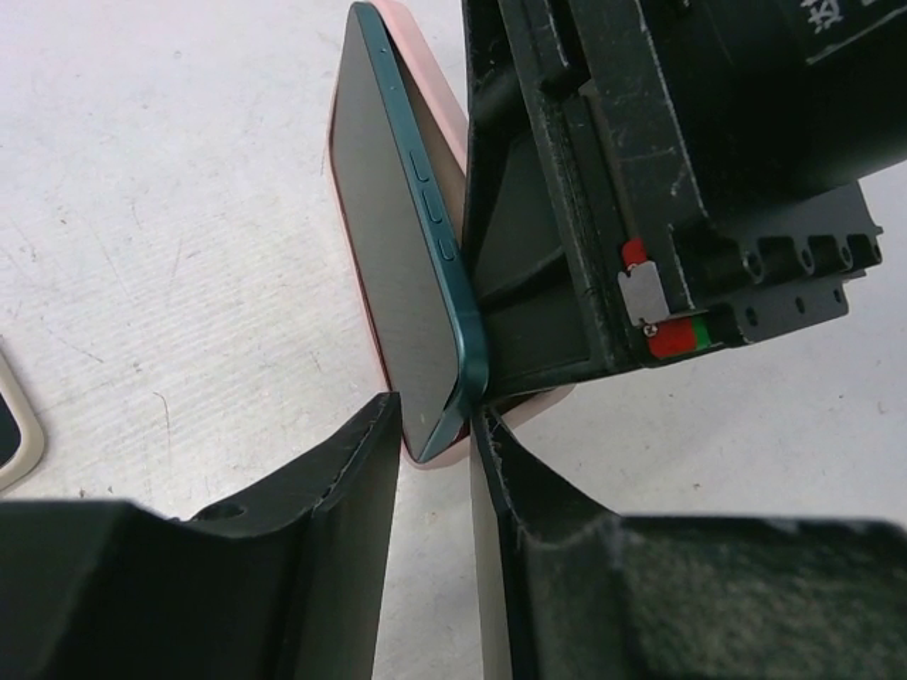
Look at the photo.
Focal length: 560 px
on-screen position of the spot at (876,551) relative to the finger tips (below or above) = below
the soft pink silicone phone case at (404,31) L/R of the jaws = left
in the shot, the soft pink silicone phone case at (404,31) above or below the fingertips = above
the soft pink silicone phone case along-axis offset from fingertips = 11.0 centimetres
